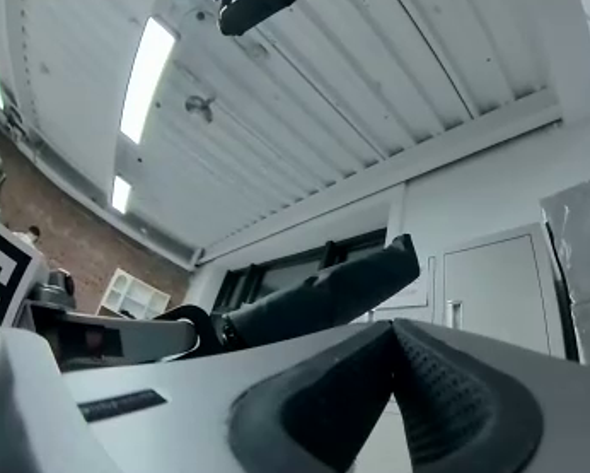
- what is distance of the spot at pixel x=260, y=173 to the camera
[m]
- 2.44 meters
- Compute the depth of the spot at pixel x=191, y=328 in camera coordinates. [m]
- 0.23 meters
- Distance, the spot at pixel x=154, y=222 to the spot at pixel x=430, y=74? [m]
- 5.03 meters
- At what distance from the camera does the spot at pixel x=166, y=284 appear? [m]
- 5.09 meters
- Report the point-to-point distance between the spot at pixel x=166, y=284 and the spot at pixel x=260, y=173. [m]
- 3.70 meters
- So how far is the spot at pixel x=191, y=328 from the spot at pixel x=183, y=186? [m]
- 3.34 meters
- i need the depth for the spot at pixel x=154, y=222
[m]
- 4.85 meters
